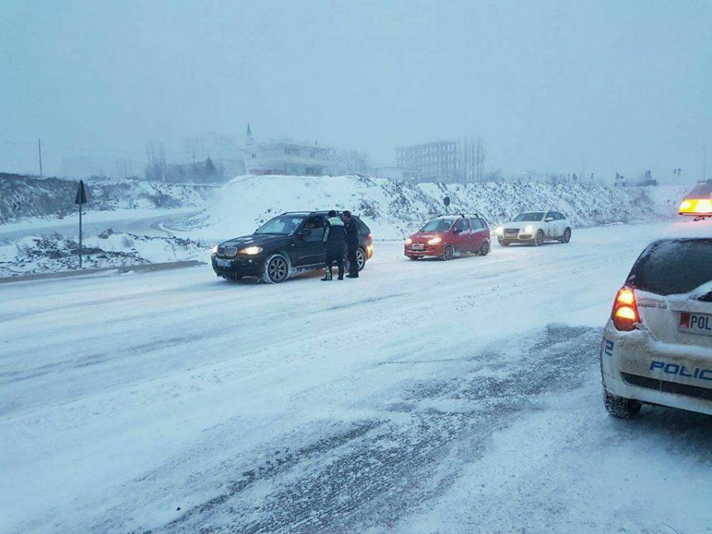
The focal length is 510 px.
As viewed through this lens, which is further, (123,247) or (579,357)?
(123,247)

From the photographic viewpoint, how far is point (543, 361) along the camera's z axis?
19.4ft

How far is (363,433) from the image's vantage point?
13.5 ft

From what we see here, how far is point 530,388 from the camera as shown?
16.6 feet

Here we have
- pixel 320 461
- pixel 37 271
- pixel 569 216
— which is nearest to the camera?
pixel 320 461

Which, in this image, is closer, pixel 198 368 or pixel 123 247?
pixel 198 368

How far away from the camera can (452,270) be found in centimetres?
1459

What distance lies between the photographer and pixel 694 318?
3584 mm

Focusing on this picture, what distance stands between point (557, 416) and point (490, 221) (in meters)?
43.8

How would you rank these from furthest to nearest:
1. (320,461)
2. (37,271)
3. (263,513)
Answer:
(37,271), (320,461), (263,513)

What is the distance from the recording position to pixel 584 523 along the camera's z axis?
2912mm

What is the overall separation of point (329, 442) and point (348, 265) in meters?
10.8

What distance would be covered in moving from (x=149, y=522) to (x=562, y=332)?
590 cm

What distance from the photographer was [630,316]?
12.8 ft

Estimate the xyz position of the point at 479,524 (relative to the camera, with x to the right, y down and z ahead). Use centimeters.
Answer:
(71, 147, 292)

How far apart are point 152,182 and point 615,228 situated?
56.4m

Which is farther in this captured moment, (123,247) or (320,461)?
(123,247)

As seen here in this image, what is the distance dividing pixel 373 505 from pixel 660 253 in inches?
116

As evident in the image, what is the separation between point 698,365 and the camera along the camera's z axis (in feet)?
11.5

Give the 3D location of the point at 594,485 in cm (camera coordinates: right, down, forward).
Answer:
(154, 141, 330)

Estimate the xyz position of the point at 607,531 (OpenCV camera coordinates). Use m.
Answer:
(1.39, 1.46, 2.84)

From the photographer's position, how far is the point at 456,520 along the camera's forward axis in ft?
9.72

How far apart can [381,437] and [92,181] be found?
7432 cm
